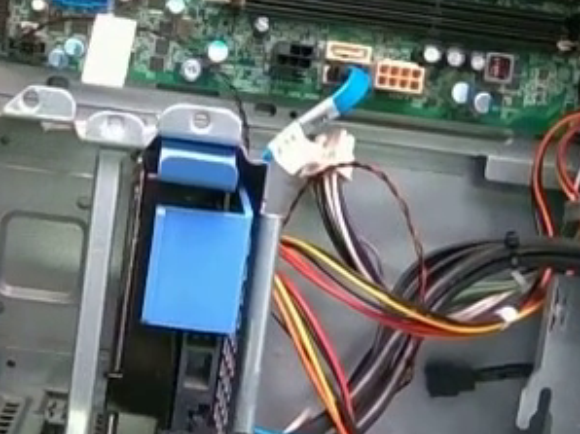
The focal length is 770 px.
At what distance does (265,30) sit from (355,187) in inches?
2.98

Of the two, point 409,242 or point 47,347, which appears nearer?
point 47,347

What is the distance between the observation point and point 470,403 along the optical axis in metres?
0.355

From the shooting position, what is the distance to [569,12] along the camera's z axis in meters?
0.322

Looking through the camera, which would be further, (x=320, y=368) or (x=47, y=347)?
(x=47, y=347)

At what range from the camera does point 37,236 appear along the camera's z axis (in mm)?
310

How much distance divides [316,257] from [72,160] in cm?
11.2

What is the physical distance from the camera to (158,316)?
0.166 meters

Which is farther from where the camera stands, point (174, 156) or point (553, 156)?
point (553, 156)

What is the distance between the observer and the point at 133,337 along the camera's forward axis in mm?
170

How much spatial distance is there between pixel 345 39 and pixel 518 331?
0.147 m

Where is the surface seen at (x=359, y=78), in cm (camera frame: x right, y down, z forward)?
(2.3, -4.8, 26.9)

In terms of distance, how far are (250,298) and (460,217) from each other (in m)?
0.180

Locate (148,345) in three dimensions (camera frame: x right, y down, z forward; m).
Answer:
(-0.032, 0.029, 0.171)

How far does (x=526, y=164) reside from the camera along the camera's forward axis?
334 millimetres

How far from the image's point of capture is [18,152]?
0.998ft

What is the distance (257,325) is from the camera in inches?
7.13

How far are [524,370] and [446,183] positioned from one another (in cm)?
8.4

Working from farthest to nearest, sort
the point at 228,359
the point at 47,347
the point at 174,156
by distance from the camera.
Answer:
the point at 47,347 → the point at 228,359 → the point at 174,156

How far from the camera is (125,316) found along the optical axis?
0.555 feet

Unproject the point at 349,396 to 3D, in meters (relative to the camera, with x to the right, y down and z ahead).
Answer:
(0.019, 0.059, 0.265)

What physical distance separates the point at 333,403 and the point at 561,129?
0.145 meters

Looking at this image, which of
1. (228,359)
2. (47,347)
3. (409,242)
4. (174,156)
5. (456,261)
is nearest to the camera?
(174,156)
